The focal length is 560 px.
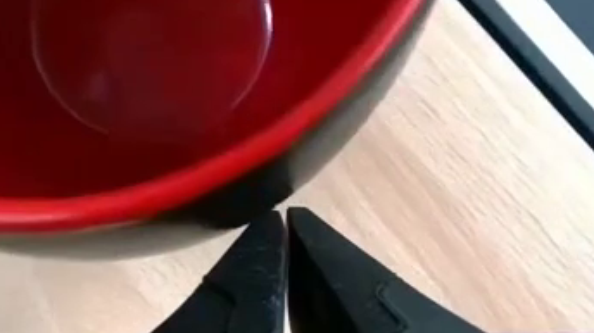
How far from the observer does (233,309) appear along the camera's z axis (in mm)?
66

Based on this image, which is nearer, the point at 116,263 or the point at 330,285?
the point at 330,285

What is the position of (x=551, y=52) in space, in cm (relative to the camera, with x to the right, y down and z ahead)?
(8.7, -4.0, 20.3)

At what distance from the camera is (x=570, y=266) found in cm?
17.3

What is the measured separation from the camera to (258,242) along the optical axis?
87 mm

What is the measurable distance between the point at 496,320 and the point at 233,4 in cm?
11.6

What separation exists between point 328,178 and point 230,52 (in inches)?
1.80

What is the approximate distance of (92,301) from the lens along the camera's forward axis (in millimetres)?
152

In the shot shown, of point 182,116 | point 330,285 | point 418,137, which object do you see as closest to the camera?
point 330,285

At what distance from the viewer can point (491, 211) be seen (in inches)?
6.64

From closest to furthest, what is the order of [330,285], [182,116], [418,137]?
[330,285], [182,116], [418,137]

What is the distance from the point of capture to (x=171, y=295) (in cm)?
15.5

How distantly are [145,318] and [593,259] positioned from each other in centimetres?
12.9

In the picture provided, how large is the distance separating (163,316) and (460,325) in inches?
4.24

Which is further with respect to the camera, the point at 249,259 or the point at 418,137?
the point at 418,137

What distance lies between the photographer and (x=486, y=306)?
0.556 feet

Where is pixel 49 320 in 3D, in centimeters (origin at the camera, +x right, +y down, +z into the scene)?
(-6.9, 4.3, 15.0)

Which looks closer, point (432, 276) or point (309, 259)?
point (309, 259)

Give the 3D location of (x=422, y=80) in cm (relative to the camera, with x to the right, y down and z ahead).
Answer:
(3.5, -2.5, 16.4)

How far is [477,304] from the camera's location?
169mm

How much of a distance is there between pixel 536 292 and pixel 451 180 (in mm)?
41

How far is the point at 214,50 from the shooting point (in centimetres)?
14.0

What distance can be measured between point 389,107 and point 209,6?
59 mm
